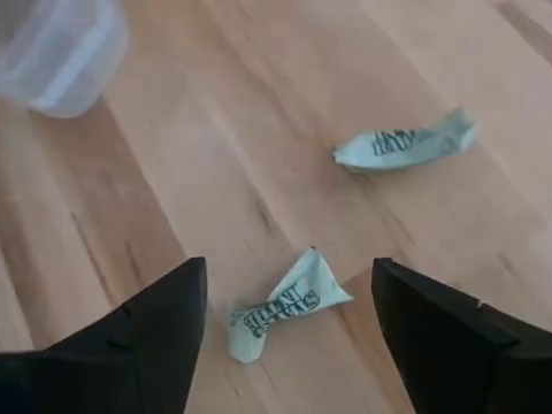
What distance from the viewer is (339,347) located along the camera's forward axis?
0.15 metres

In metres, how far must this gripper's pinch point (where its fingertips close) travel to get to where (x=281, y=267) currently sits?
0.05

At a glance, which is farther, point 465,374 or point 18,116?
point 18,116

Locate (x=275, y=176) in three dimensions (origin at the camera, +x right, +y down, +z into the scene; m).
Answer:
(-0.001, -0.014, 0.171)

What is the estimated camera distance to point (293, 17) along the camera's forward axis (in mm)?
188

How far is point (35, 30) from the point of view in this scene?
0.15 meters

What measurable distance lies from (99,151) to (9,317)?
0.314ft

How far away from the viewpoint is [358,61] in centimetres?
17.6

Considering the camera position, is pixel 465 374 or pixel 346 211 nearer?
pixel 465 374

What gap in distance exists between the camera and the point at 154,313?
71 mm

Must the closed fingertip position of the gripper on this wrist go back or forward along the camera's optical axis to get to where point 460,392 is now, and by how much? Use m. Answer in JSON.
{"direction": "back", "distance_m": 0.040}

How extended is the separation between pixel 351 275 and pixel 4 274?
176 mm

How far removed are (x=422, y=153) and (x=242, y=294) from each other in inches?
3.73

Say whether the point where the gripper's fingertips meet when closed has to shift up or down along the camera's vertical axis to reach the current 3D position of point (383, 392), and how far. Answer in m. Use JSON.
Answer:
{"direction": "down", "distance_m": 0.051}

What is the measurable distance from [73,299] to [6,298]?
0.04 metres

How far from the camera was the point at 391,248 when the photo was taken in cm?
15.4

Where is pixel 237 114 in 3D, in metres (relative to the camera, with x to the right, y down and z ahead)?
(-0.019, -0.045, 0.182)

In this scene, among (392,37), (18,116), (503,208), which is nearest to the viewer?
(503,208)

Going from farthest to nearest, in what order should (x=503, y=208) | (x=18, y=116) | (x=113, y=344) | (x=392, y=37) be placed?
(x=18, y=116) > (x=392, y=37) > (x=503, y=208) > (x=113, y=344)

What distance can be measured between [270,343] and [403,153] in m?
0.10

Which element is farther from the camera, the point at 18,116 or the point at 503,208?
the point at 18,116

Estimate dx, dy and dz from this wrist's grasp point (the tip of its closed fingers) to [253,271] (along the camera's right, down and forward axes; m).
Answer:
(-0.015, 0.009, 0.053)

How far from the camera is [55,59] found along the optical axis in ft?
0.53

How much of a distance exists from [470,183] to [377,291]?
0.255 feet

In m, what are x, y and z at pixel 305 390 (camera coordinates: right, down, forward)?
(0.011, 0.073, 0.148)

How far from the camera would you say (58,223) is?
187 mm

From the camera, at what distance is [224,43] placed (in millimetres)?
193
